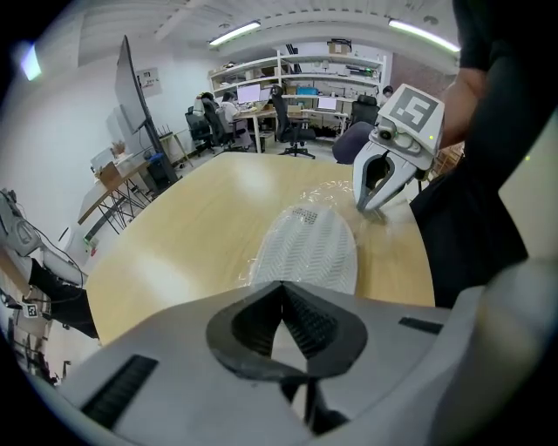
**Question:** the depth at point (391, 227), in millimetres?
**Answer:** 191 millimetres

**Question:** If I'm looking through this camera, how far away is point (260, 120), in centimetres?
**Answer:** 298.2 centimetres

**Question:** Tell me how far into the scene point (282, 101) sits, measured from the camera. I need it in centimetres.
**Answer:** 157.2 centimetres

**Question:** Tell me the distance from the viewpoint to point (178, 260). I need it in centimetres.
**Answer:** 16.8 centimetres

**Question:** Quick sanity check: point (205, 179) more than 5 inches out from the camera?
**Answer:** Yes

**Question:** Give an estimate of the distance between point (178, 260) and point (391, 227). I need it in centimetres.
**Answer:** 35.8 centimetres

